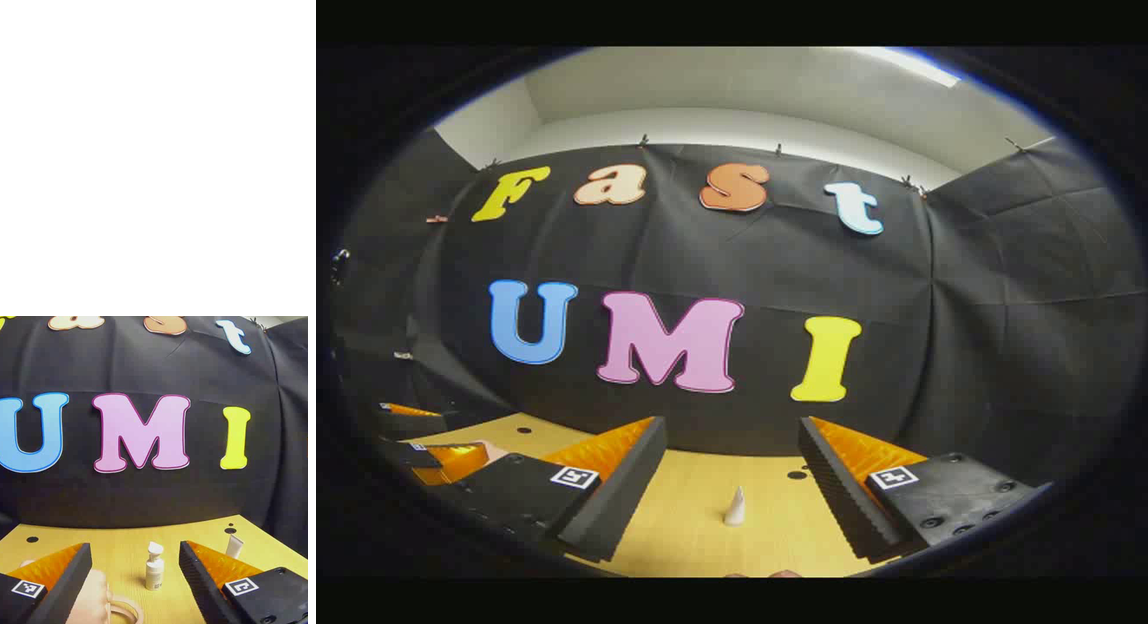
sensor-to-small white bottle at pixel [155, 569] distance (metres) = 0.400
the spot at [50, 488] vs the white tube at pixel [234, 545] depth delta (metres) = 0.215
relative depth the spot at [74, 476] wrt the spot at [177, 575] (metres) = 0.160
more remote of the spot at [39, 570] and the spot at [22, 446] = spot at [22, 446]
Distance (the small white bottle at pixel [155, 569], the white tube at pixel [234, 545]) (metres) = 0.219
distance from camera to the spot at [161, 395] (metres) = 0.659
